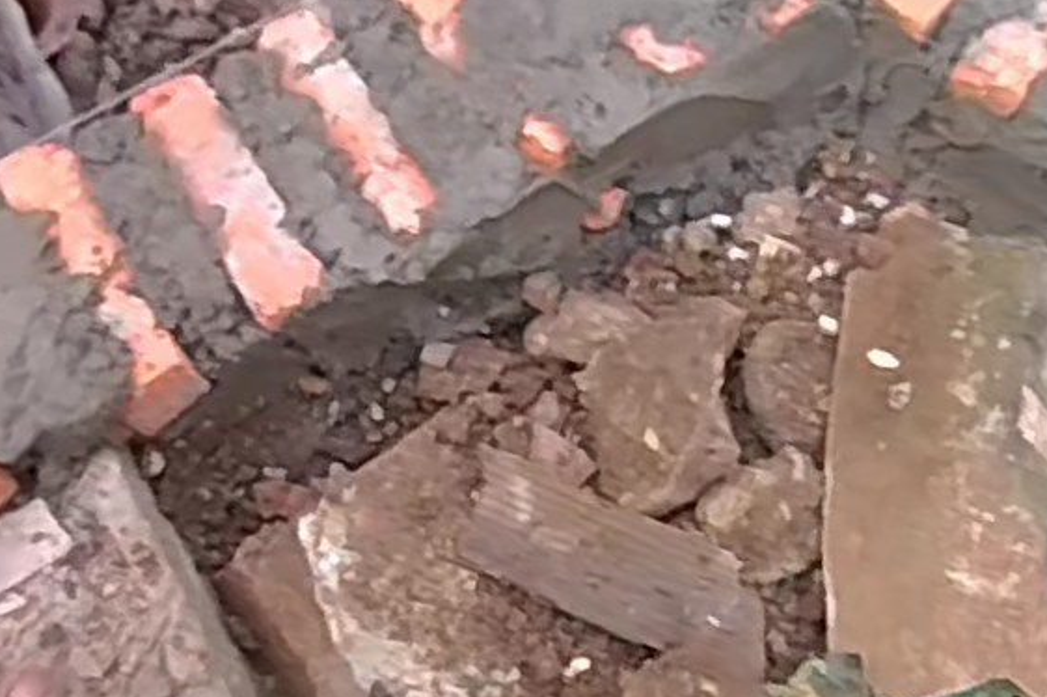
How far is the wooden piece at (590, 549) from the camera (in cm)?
64.1
